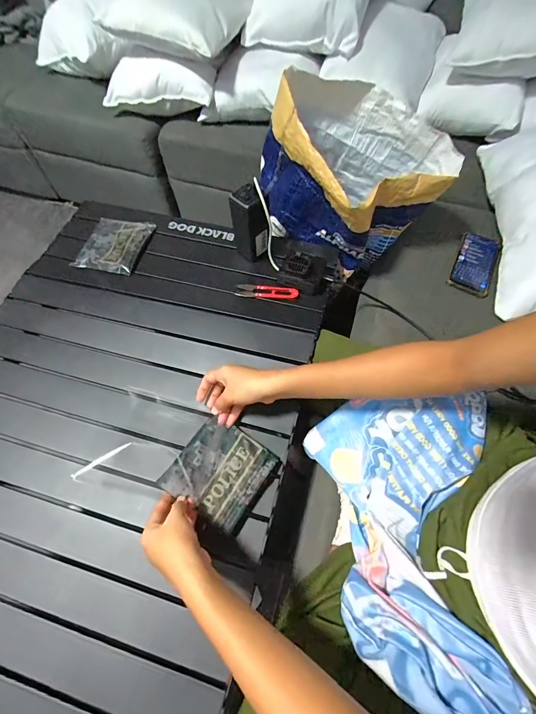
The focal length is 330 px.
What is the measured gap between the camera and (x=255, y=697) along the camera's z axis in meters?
0.252

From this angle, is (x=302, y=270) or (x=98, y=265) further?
(x=98, y=265)

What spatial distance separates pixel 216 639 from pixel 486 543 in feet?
0.920

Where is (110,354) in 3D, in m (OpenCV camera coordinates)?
(-0.273, -0.005, 0.566)

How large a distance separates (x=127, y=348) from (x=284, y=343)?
27.3 cm

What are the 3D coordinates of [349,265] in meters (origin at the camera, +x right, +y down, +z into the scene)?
(0.178, -0.198, 0.707)

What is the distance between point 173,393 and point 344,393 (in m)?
0.276

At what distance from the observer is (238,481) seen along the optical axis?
0.452 m

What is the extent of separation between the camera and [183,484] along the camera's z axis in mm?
455

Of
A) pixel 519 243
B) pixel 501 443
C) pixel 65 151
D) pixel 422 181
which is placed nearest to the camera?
pixel 501 443

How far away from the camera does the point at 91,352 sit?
567 millimetres

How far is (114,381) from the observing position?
0.546 meters

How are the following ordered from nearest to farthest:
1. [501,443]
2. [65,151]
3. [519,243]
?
[501,443]
[519,243]
[65,151]

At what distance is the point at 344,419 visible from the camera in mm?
501

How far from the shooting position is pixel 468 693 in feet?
1.051

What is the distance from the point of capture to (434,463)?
43.0cm

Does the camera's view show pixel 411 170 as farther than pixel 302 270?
Yes

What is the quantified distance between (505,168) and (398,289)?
35.2 centimetres

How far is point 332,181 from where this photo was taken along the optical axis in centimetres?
49.8

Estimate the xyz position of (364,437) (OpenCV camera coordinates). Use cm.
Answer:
(14.2, 11.9, 47.8)

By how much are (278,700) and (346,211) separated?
1.891 feet

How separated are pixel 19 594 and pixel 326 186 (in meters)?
0.711

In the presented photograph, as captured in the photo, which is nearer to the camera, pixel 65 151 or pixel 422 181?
pixel 422 181
